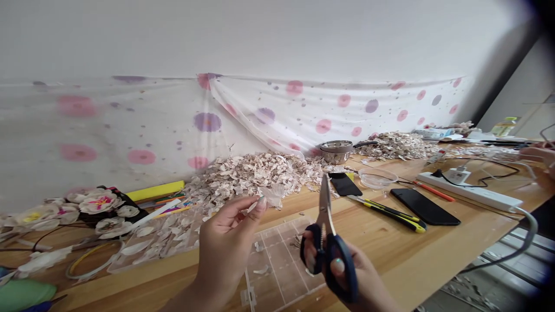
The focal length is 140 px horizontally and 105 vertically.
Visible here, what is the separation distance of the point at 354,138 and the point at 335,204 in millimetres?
610

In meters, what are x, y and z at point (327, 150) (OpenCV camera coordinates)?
(0.244, -0.040, 0.683)

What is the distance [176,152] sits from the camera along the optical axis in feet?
1.724

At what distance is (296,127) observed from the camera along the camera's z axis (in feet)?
2.130

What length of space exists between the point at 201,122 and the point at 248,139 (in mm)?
192

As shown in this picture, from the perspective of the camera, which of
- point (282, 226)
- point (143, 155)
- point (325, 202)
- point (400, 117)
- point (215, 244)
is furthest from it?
point (400, 117)

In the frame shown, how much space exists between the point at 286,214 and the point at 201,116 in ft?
1.719

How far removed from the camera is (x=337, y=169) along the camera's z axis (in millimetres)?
614

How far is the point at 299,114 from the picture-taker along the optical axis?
0.620 m

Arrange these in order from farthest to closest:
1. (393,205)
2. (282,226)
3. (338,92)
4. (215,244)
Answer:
(338,92)
(393,205)
(282,226)
(215,244)

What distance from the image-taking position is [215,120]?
1.677 ft

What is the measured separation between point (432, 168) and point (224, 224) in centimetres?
87.5

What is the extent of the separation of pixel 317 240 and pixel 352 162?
639 mm

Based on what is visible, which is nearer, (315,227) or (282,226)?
(315,227)

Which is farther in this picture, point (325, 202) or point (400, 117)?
point (400, 117)

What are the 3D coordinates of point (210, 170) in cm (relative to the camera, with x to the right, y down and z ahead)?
(-28.9, 7.8, 57.4)

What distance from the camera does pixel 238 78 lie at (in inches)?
18.96

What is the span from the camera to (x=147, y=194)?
490mm

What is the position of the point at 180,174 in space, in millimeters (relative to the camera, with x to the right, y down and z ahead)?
(-416, 100, 573)

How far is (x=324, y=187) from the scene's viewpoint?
0.186m

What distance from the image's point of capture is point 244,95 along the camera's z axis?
0.501m

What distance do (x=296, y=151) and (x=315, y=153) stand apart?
164 millimetres
